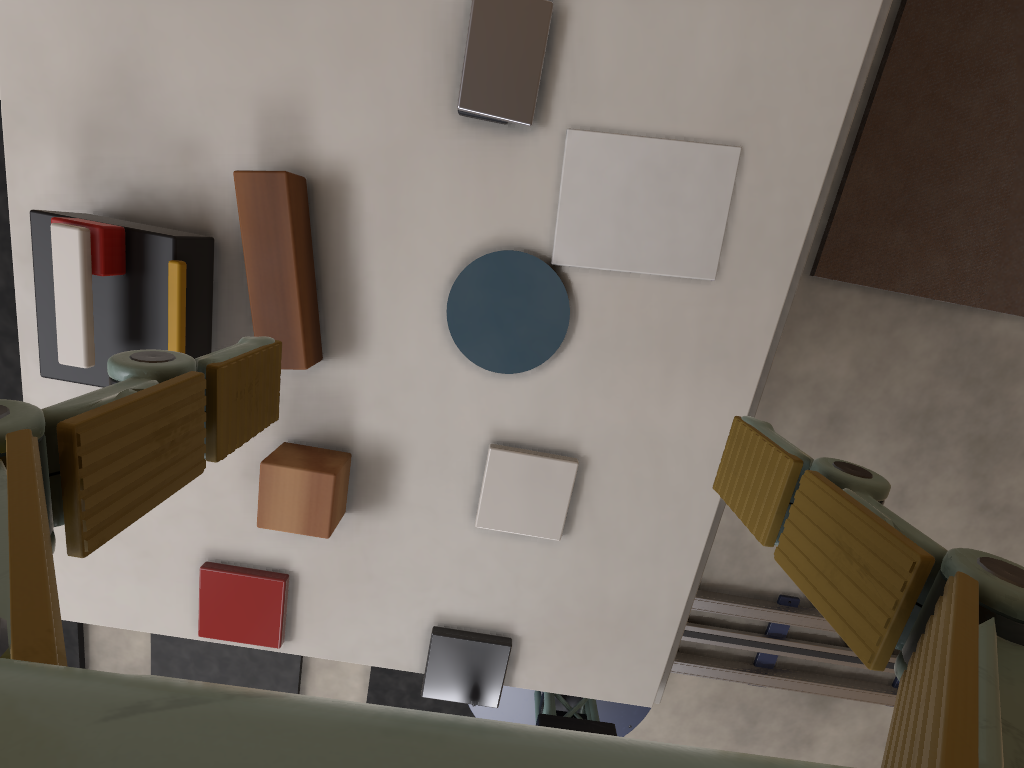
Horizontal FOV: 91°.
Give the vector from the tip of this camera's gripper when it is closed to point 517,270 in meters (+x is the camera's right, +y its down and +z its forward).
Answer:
(0.006, -0.094, 0.159)

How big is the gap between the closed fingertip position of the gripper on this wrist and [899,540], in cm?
12.6

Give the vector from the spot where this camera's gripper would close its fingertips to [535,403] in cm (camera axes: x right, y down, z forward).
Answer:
(2.1, 0.2, 19.3)

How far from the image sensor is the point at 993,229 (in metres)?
1.180

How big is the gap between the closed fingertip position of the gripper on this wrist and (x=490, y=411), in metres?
0.195

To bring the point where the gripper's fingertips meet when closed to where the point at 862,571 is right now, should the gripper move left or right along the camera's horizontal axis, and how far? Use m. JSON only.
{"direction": "right", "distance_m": 0.089}

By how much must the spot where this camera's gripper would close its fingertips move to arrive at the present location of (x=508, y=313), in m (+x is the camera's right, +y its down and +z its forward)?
(0.000, -0.064, 0.167)

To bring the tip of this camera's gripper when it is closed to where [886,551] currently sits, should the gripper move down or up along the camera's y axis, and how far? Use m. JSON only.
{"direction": "down", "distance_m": 0.027}

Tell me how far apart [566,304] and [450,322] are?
0.086m

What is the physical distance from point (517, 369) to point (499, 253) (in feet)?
0.280

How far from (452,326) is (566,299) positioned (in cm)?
8.5

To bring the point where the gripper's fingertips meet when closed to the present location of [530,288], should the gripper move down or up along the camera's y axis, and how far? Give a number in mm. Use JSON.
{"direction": "up", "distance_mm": 82}

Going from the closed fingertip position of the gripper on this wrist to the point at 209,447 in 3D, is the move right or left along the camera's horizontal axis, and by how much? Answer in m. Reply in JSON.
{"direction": "left", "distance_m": 0.092}

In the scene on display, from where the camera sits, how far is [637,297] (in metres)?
0.371

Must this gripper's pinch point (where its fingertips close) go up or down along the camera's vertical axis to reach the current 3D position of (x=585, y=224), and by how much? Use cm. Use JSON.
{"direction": "up", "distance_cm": 12.5}

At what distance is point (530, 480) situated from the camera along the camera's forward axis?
399 mm

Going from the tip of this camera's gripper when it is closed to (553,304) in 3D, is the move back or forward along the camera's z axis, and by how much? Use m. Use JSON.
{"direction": "forward", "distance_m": 0.165}

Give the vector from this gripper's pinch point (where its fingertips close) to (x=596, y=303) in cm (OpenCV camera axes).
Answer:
(6.5, -7.2, 17.2)

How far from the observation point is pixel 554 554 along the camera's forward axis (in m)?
0.428

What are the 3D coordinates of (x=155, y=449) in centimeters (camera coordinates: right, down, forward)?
(-9.0, 1.7, 12.7)
